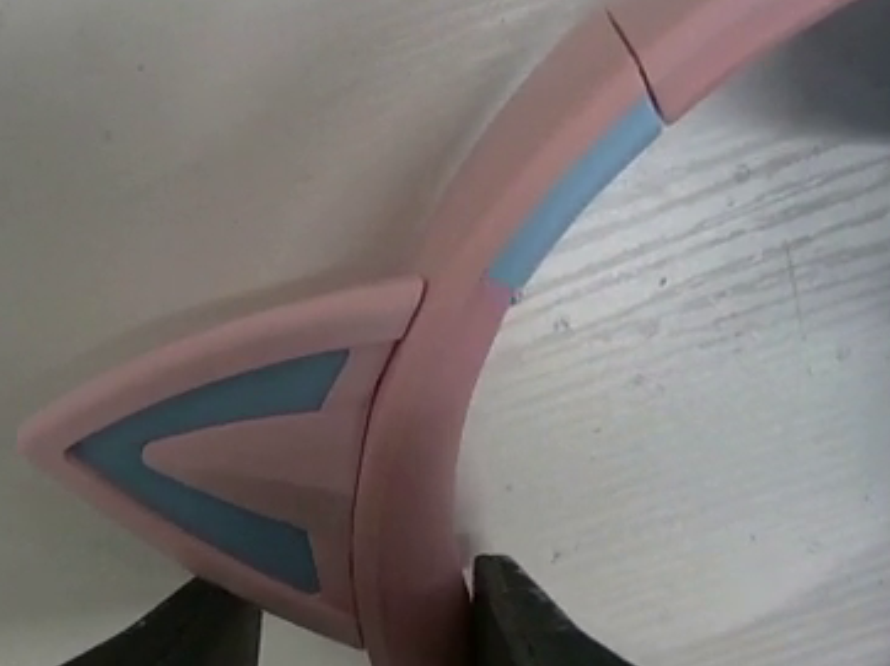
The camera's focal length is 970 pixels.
Compared with panning right, does panning the camera left carry more or less chance of the pink cat-ear headband blocking the middle of the view?
Answer:
more
Suppose the pink cat-ear headband and a cup placed at the exact middle of the image trade positions. Which way does the cup travel, right or left?
Answer:
left
If this photo were printed on thin paper and viewed from the back against a light, which side would the cat ear be on, right or left?
Answer:
right
